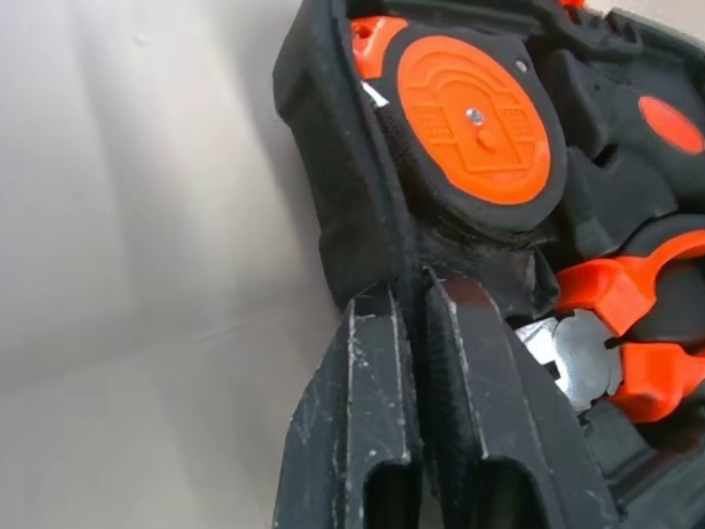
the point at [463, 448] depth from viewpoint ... 6.0 centimeters
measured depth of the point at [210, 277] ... 11.0 centimeters
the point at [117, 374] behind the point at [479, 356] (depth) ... 2.8 centimeters
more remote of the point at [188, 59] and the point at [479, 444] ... the point at [188, 59]
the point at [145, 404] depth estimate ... 9.6 centimeters
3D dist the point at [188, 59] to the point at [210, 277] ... 5.7 centimeters
